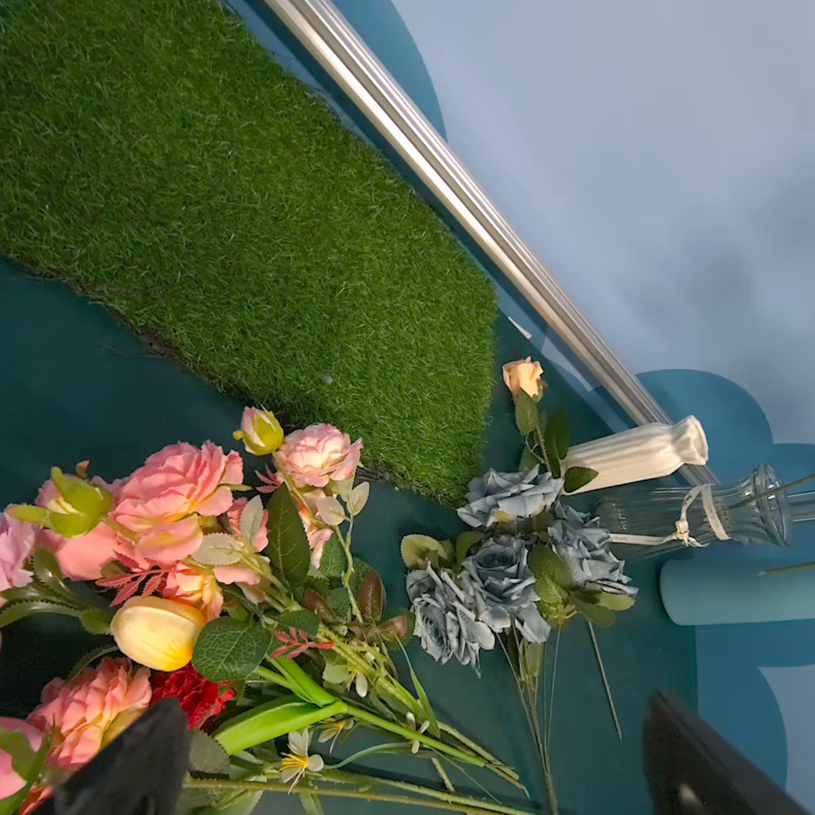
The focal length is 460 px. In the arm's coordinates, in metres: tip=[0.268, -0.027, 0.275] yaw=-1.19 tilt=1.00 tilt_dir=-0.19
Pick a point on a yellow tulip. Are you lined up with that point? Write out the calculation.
Yellow tulip: pixel (158, 626)
Where the gripper would land if lowered vertically: (175, 643)
Gap right in the image ≈ -0.009 m
Gap up in the image ≈ 0.008 m
Image right, in the arm's axes = (cos(yaw), sin(yaw)) = (cos(-1.19), sin(-1.19)) = (0.372, -0.928)
Image up, in the arm's axes = (-sin(yaw), cos(yaw)) = (0.928, 0.372)
Move = gap right × image right + gap up × image up = -0.009 × (0.372, -0.928) + 0.008 × (0.928, 0.372) = (0.004, 0.011) m
Target = tip + move = (0.268, -0.027) + (0.004, 0.011) = (0.272, -0.016) m
Length of the move = √(0.004² + 0.011²) = 0.012 m
Lined up (within 0.02 m)? 0.012 < 0.02, so yes
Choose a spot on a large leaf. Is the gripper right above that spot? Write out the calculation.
Large leaf: pixel (235, 640)
Where the gripper would land if lowered vertically: (175, 643)
Gap right in the image ≈ 0.027 m
Gap up in the image ≈ 0.000 m
Image right, in the arm's axes = (cos(yaw), sin(yaw)) = (cos(-1.19), sin(-1.19)) = (0.372, -0.928)
Image up, in the arm's axes = (-sin(yaw), cos(yaw)) = (0.928, 0.372)
Move = gap right × image right + gap up × image up = 0.027 × (0.372, -0.928) + 0.000 × (0.928, 0.372) = (0.010, -0.025) m
Target = tip + move = (0.268, -0.027) + (0.010, -0.025) = (0.278, -0.052) m
Length of the move = √(0.010² + (-0.025)²) = 0.027 m
Lined up (within 0.02 m)? 0.027 ≥ 0.02, so no
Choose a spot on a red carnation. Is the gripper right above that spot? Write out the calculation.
Red carnation: pixel (185, 686)
Where the gripper would land if lowered vertically: (175, 643)
Gap right in the image ≈ -0.039 m, after correcting for the viewing angle (in raw pixels, the point is right of the landing spot)
Gap up in the image ≈ 0.003 m
Image right, in the arm's axes = (cos(yaw), sin(yaw)) = (cos(-1.19), sin(-1.19)) = (0.372, -0.928)
Image up, in the arm's axes = (-sin(yaw), cos(yaw)) = (0.928, 0.372)
Move = gap right × image right + gap up × image up = -0.039 × (0.372, -0.928) + 0.003 × (0.928, 0.372) = (-0.012, 0.037) m
Target = tip + move = (0.268, -0.027) + (-0.012, 0.037) = (0.256, 0.010) m
Length of the move = √((-0.012)² + 0.037²) = 0.039 m
Lined up (within 0.02 m)? 0.039 ≥ 0.02, so no
